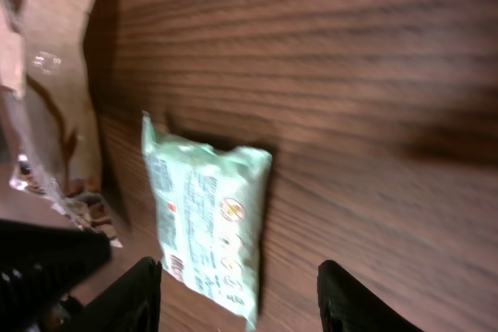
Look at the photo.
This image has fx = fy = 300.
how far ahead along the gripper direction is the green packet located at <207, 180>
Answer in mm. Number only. 58
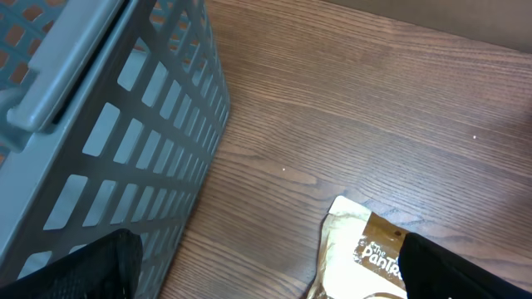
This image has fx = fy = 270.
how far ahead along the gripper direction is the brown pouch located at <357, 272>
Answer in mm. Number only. 129
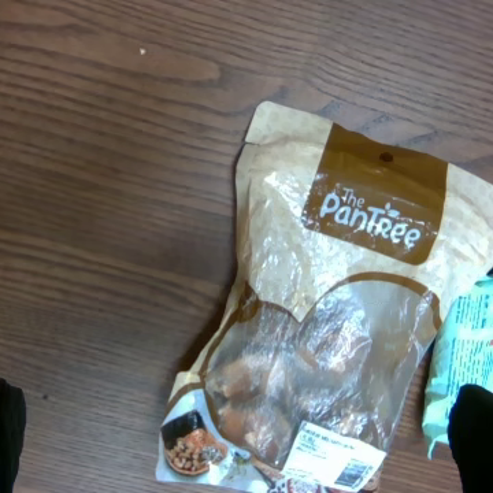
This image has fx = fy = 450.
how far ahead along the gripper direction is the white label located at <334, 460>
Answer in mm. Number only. 100
